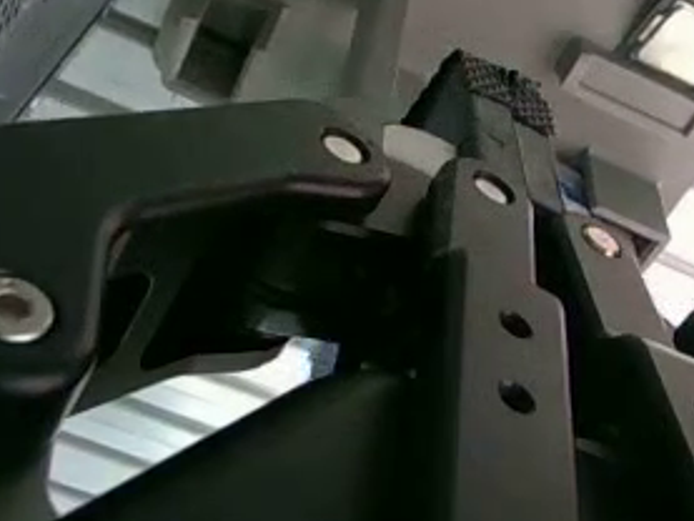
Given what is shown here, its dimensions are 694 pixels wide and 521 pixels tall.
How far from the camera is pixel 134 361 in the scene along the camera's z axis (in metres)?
0.103

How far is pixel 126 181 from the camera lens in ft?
0.313

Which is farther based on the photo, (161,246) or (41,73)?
(41,73)

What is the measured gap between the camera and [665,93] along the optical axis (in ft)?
1.187

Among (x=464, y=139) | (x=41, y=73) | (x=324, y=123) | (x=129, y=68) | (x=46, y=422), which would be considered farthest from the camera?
(x=129, y=68)

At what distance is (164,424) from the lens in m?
0.519

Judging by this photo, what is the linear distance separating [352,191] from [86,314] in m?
0.040

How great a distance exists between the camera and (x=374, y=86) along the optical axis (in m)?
0.262

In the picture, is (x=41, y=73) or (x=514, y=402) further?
(x=41, y=73)

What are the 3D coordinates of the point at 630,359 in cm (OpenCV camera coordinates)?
(3.0, 1.0, 10.3)

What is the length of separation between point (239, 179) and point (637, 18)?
0.943ft

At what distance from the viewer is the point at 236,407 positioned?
0.507 meters

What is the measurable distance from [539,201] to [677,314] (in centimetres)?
33.8

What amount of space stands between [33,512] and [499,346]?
0.138ft

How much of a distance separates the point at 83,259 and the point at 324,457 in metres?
0.026

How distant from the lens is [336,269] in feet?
0.375

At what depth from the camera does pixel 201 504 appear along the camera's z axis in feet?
0.245

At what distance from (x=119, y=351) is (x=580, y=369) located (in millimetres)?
50

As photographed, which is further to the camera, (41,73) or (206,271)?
(41,73)

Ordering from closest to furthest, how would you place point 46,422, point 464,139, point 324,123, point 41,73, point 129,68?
1. point 46,422
2. point 324,123
3. point 464,139
4. point 41,73
5. point 129,68

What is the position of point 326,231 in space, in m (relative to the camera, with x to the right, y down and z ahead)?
(-0.002, -0.003, 0.112)

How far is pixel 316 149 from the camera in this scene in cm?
11.4

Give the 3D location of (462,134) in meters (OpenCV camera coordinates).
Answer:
(0.017, -0.019, 0.145)
